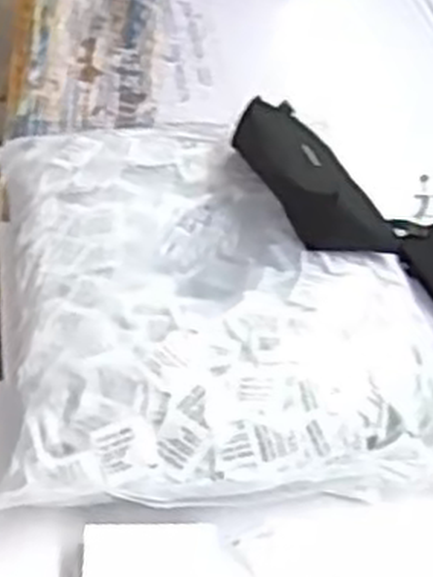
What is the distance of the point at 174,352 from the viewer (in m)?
0.72

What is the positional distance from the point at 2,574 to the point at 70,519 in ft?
0.20

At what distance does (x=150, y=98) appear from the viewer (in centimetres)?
125.9

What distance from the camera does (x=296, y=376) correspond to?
71.9 cm

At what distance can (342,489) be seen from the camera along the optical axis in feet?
2.33

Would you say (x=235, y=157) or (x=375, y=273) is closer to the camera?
(x=375, y=273)

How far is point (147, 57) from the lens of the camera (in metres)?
1.35

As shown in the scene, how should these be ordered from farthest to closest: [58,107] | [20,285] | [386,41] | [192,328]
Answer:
[386,41]
[58,107]
[20,285]
[192,328]

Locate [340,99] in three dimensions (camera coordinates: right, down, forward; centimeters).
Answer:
(20.9, -31.7, 166.3)

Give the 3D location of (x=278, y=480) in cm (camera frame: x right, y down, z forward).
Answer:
(4.5, 14.0, 70.3)

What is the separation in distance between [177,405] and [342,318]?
0.480 ft

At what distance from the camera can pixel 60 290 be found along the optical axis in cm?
78.3

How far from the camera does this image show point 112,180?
87.0 cm

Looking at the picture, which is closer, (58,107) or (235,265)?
(235,265)

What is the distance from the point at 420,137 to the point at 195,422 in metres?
1.09

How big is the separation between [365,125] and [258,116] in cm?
81.9

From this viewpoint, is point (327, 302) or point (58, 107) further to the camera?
point (58, 107)

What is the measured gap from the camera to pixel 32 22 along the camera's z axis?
55.75 inches

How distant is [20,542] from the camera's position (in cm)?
68.3

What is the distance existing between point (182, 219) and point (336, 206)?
5.31 inches

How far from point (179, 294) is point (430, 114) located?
1016 millimetres

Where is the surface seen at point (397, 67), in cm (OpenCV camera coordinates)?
(30.6, -37.3, 167.8)

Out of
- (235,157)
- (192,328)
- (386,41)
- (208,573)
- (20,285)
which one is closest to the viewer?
(208,573)
